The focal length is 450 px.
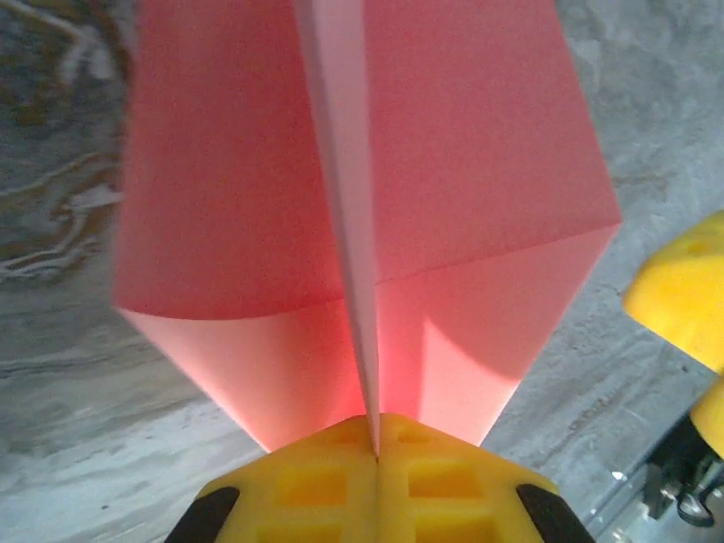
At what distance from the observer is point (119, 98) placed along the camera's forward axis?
7.5 cm

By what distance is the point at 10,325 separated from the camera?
7.6 cm

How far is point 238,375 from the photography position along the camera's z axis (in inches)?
3.42

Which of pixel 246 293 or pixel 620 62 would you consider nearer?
pixel 246 293

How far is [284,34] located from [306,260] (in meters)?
0.040

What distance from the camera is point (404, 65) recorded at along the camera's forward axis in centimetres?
8.3

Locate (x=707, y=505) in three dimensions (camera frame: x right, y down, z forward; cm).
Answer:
(24.6, 16.8, 31.8)

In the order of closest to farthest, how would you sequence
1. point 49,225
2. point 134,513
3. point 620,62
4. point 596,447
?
point 49,225 < point 134,513 < point 620,62 < point 596,447

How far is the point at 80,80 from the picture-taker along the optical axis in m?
0.072

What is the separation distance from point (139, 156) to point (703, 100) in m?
0.222

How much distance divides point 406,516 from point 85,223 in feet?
0.234

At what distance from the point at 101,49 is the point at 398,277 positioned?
0.210ft

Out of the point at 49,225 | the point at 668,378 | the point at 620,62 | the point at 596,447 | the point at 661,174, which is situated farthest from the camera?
the point at 668,378

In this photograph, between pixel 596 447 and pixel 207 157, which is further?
pixel 596 447

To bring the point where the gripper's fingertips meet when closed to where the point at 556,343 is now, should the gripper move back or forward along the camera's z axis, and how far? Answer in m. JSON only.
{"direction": "forward", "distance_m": 0.089}

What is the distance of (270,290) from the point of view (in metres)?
0.081

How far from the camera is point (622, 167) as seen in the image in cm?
17.0

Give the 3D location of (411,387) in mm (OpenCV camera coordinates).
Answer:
(10, 26, 100)

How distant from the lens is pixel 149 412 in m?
0.095

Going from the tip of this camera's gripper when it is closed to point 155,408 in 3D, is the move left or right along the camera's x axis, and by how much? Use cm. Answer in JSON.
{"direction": "left", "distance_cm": 4.7}

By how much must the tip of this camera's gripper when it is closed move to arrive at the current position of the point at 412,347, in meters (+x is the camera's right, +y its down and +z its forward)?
(0.008, -0.019, 0.002)

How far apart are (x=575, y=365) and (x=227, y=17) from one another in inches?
7.49

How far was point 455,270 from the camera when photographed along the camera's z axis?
0.089 metres

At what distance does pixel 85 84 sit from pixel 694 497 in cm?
41.7

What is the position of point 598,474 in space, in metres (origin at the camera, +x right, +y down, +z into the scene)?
(0.136, 0.119, 0.258)

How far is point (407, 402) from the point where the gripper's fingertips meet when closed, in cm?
1.3

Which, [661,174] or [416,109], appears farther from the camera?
[661,174]
